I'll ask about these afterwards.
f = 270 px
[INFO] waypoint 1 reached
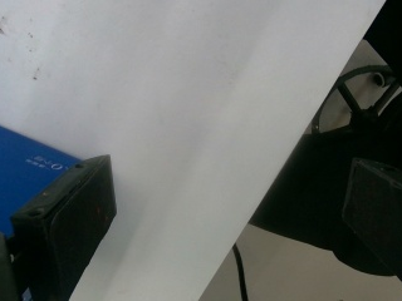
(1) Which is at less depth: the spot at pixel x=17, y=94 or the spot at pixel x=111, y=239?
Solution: The spot at pixel x=17, y=94
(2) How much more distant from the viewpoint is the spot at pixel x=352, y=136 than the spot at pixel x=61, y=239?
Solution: 30.9 cm
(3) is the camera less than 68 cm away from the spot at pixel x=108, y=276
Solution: Yes
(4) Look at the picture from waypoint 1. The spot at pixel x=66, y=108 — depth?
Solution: 22.2 cm
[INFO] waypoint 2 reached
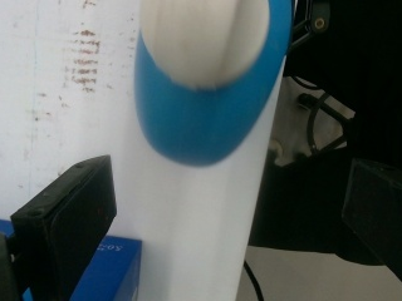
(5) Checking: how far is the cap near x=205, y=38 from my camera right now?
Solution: 6.6 cm
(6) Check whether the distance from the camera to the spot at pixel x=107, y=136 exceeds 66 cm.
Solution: No
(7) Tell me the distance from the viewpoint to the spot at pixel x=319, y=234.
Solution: 44.4 cm
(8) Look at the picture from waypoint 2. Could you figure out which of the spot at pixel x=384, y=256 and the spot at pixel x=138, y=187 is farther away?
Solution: The spot at pixel x=138, y=187
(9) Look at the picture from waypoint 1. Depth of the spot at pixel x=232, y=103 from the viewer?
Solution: 22.8 cm
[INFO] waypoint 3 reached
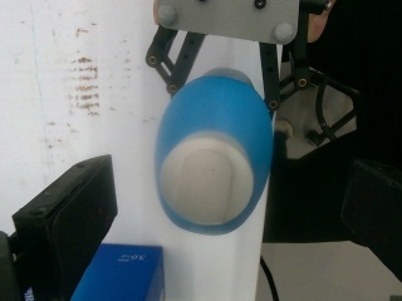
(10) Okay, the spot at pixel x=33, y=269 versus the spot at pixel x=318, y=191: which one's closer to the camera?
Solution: The spot at pixel x=33, y=269
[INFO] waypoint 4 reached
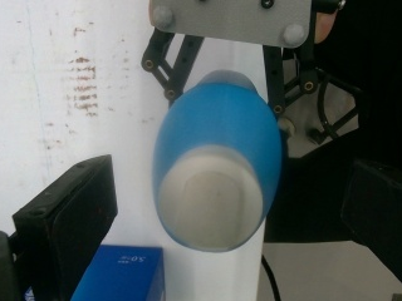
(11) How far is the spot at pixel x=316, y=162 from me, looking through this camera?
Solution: 46.1 cm
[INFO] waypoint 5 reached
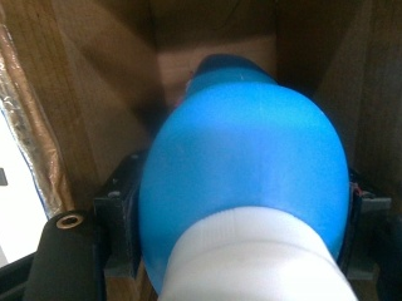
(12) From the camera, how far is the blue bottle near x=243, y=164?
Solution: 6.3 cm
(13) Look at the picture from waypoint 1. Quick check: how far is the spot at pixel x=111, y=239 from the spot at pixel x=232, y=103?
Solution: 17.1 cm
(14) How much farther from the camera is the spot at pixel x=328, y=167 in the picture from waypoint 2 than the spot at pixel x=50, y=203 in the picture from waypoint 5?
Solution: 39.3 cm
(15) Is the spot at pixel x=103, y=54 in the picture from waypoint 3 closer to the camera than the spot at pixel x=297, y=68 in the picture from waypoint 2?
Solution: Yes
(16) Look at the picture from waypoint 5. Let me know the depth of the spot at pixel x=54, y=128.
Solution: 6.6 cm
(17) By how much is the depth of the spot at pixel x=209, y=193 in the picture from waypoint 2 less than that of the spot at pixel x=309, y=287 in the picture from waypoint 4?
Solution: 78.8 cm
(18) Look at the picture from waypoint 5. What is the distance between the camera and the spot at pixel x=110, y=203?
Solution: 6.8 cm
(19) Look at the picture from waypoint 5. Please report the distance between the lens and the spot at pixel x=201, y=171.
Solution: 6.4 cm
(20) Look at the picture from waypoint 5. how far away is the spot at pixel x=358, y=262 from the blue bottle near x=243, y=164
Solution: 4.6 cm
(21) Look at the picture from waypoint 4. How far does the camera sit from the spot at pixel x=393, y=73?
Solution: 40.1 cm
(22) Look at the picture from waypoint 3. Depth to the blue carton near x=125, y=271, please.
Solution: 33.8 cm
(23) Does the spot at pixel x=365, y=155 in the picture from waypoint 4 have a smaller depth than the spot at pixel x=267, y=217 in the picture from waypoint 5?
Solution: No
